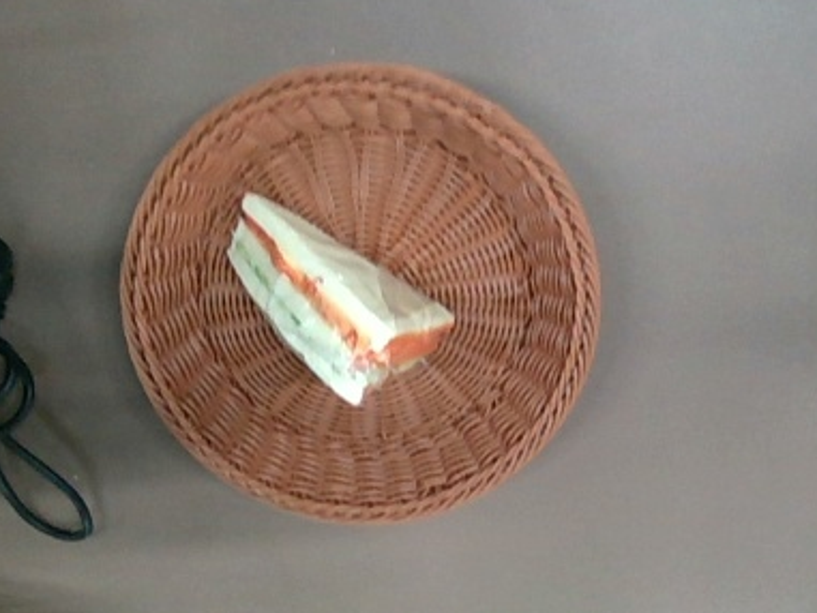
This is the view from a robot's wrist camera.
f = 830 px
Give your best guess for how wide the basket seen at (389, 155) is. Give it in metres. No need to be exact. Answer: 0.29m.
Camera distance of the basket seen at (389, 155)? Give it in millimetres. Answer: 517mm.
